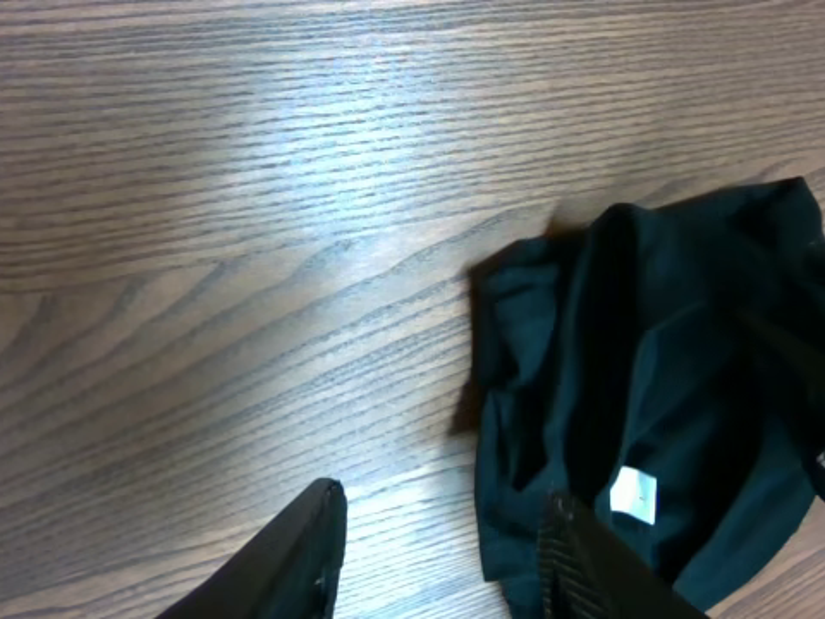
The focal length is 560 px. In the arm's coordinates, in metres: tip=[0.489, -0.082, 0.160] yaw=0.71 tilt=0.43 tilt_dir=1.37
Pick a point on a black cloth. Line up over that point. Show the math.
Black cloth: pixel (624, 379)
Where the gripper would land: (316, 314)
Offset right in the image ~ 0.117 m
Offset up in the image ~ -0.022 m
Image right, in the arm's axes = (cos(yaw), sin(yaw)) = (cos(0.71), sin(0.71)) = (0.758, 0.652)
Image up, in the arm's axes = (-sin(yaw), cos(yaw)) = (-0.652, 0.758)
Move = offset right * image right + offset up * image up = 0.117 * (0.758, 0.652) + (-0.022) * (-0.652, 0.758) = (0.103, 0.060) m
Target = tip + move = (0.489, -0.082) + (0.103, 0.060) = (0.592, -0.022) m
Distance to move = sqrt(0.103**2 + 0.060**2) = 0.119 m
Lined up before the move (within 0.02 m)? 0.119 >= 0.02, so no
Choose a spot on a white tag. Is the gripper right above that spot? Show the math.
White tag: pixel (636, 487)
Where the gripper would land: (316, 314)
Offset right in the image ~ 0.136 m
Offset up in the image ~ -0.078 m
Image right, in the arm's axes = (cos(yaw), sin(yaw)) = (cos(0.71), sin(0.71)) = (0.758, 0.652)
Image up, in the arm's axes = (-sin(yaw), cos(yaw)) = (-0.652, 0.758)
Move = offset right * image right + offset up * image up = 0.136 * (0.758, 0.652) + (-0.078) * (-0.652, 0.758) = (0.154, 0.030) m
Target = tip + move = (0.489, -0.082) + (0.154, 0.030) = (0.643, -0.052) m
Distance to move = sqrt(0.154**2 + 0.030**2) = 0.157 m
Lined up (within 0.02 m)? 0.157 >= 0.02, so no
